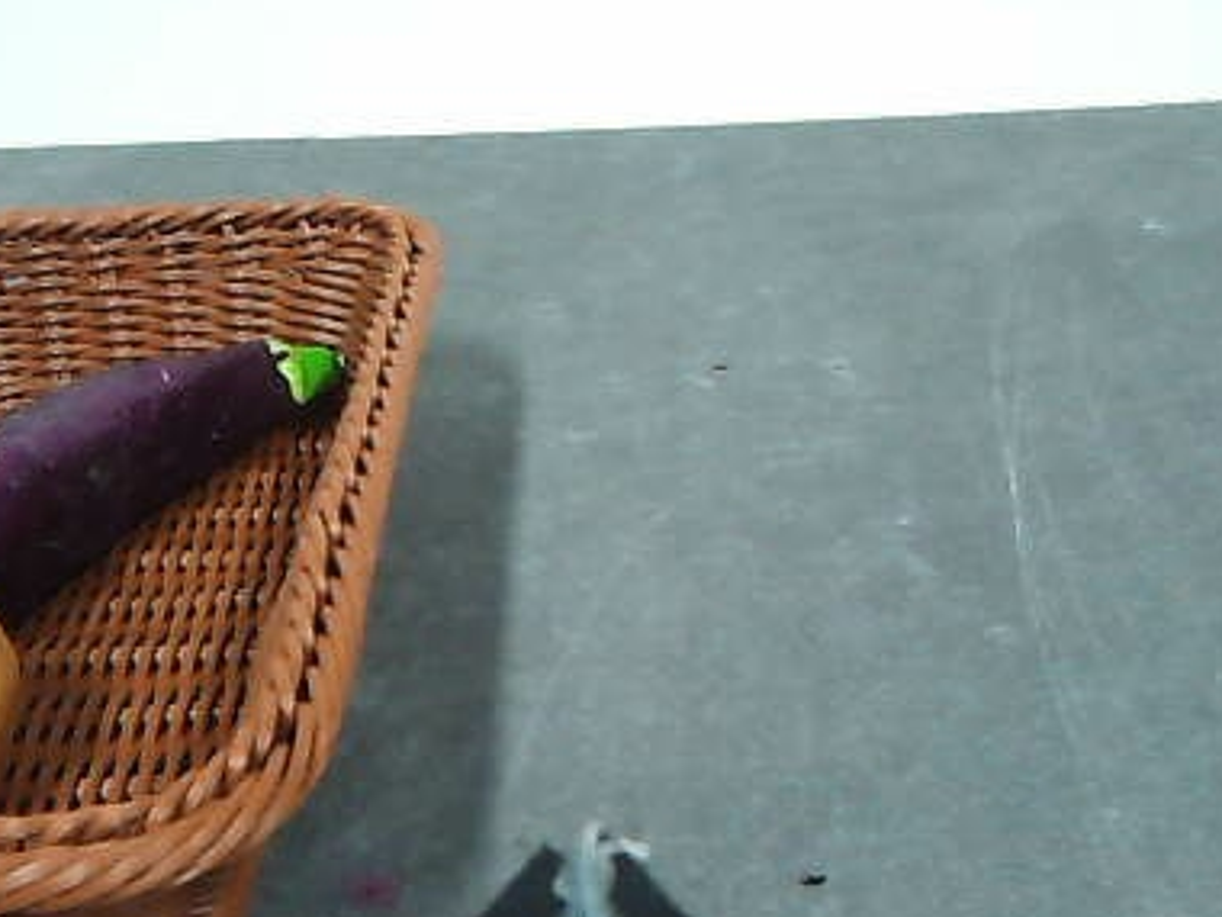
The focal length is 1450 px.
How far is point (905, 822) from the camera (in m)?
0.307
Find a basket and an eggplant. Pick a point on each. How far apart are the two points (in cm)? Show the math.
Basket: pixel (191, 667), depth ≈ 33.8 cm
Eggplant: pixel (17, 503), depth ≈ 33.2 cm
Gap in the image plane ≈ 5.4 cm
Depth gap = 33.8 - 33.2 = 0.6 cm
Distance = sqrt(gap in the image plane^2 + depth gap^2) = sqrt(5.4^2 + 0.6^2) = 5.4 cm
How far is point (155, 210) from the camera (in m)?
0.437
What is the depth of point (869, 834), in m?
0.304
